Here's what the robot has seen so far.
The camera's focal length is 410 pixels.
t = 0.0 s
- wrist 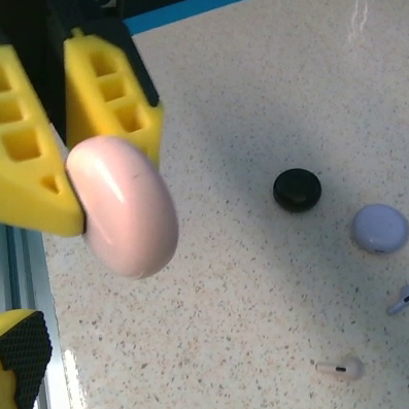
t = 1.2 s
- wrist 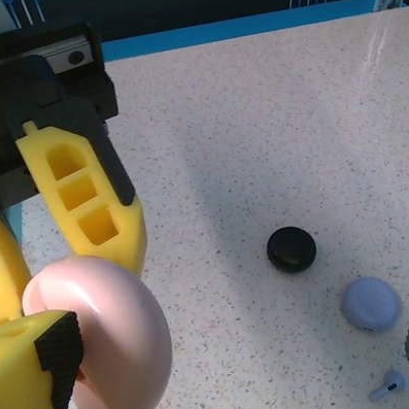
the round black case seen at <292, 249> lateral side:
right
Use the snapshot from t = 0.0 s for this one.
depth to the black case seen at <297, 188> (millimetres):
406
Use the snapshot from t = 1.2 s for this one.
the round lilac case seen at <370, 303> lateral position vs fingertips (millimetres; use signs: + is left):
-117
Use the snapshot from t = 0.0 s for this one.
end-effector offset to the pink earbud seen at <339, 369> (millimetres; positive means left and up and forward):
[-75, -190, +141]
